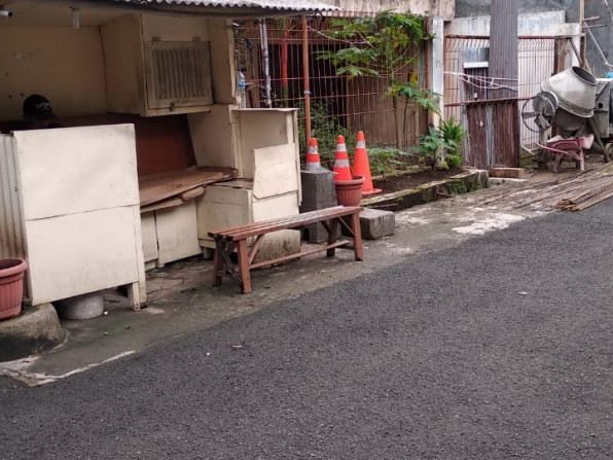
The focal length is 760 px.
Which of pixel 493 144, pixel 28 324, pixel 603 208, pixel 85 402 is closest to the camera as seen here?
pixel 85 402

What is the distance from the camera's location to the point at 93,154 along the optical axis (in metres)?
6.18

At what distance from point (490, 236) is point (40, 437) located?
5766 millimetres

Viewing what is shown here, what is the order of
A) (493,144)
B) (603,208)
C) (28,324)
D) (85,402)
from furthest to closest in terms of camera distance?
(493,144) > (603,208) > (28,324) > (85,402)

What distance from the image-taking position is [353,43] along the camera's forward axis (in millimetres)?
10826

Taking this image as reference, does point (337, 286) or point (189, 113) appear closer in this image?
point (337, 286)

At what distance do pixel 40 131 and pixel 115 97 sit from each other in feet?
7.05

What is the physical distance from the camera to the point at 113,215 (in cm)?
635

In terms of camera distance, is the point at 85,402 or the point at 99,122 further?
the point at 99,122

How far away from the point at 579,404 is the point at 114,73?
18.5 feet

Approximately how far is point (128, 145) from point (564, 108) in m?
8.63

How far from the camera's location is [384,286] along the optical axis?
6865 mm

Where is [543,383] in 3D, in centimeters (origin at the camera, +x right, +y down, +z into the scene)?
(145, 94, 459)

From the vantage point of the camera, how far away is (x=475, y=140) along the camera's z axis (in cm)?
1249

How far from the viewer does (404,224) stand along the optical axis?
9531 mm

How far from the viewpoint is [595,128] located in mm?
13120

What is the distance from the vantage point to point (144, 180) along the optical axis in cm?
803

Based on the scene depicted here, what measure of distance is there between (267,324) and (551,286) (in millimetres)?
2545

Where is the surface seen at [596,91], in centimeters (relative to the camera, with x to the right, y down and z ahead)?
(487, -234, 1258)

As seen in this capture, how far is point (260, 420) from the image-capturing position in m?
4.31

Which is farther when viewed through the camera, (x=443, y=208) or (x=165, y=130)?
(x=443, y=208)

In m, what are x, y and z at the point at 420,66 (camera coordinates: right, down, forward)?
(1.78, -2.56, 11.80)

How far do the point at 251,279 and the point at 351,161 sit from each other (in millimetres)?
3773
